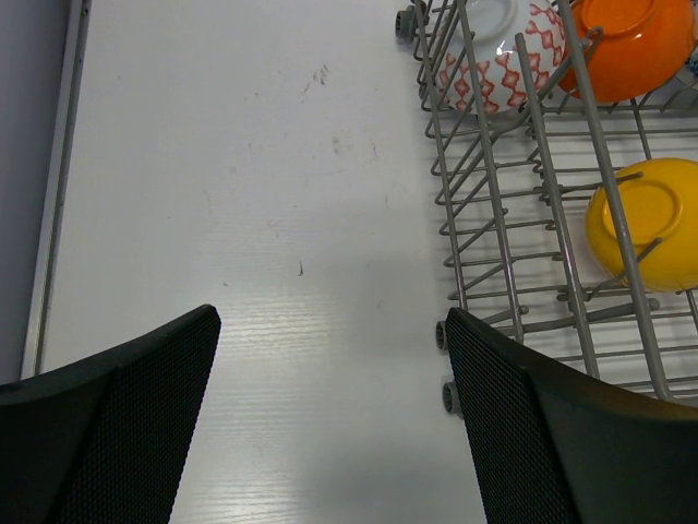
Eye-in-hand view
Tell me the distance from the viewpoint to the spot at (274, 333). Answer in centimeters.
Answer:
About 38.1 centimeters from the camera.
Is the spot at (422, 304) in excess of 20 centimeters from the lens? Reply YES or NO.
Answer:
YES
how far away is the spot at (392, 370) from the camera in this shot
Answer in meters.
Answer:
Close to 0.379 meters.
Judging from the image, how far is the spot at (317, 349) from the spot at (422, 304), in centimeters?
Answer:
My estimate is 10.5 centimeters.
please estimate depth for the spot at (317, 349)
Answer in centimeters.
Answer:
Around 38.0 centimeters.
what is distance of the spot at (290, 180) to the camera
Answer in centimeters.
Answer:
42.1 centimeters from the camera.
